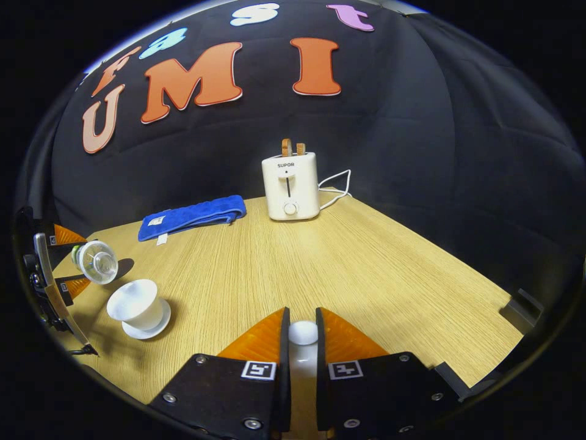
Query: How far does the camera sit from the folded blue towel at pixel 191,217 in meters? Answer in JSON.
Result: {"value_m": 0.518}
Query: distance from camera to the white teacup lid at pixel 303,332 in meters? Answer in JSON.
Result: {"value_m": 0.109}
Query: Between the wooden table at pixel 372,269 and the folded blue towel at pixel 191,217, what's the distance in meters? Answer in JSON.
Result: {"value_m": 0.493}
